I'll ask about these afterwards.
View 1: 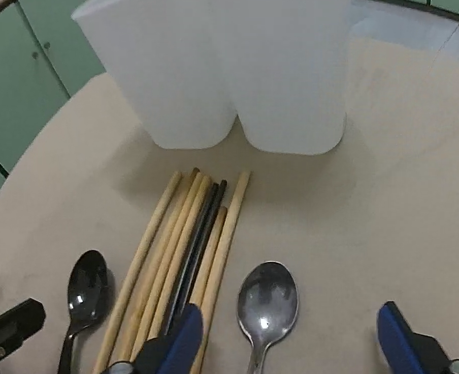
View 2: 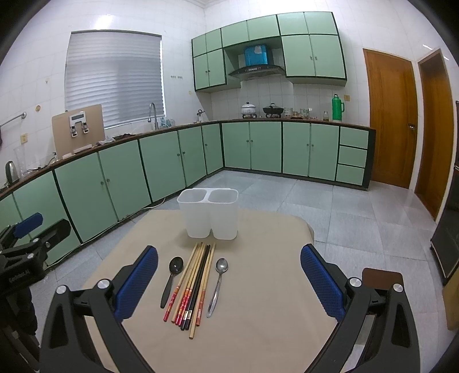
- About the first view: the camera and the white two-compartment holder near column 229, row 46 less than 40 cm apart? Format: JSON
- {"estimate": true}
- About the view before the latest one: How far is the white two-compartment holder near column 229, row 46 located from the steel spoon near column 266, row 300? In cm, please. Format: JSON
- {"estimate_cm": 12.9}
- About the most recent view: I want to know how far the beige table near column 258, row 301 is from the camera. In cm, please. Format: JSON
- {"estimate_cm": 28.8}
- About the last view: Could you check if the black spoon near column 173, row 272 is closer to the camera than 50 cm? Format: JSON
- {"estimate": true}
